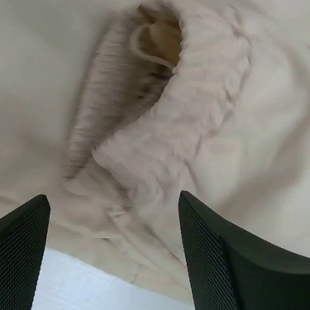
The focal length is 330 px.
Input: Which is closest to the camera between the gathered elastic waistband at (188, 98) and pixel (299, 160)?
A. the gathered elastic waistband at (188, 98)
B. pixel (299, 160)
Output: A
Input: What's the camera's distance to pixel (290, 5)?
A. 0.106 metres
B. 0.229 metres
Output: B
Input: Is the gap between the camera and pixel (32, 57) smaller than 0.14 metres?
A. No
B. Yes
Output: A
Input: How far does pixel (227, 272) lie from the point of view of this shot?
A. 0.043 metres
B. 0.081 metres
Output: B
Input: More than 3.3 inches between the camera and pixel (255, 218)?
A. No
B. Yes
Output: B
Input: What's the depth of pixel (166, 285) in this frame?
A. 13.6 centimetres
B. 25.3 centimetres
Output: B
